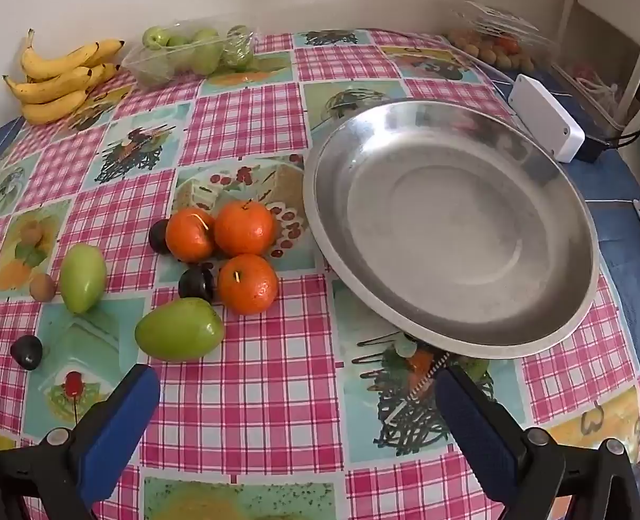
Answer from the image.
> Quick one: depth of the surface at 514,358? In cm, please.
14.5 cm.
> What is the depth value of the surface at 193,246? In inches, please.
7.7 in.
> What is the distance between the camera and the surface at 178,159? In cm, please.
27.5 cm.
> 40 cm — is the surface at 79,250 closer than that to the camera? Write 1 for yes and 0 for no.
1
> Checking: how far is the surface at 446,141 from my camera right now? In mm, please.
270 mm.
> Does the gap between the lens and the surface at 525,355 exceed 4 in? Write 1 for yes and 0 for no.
1
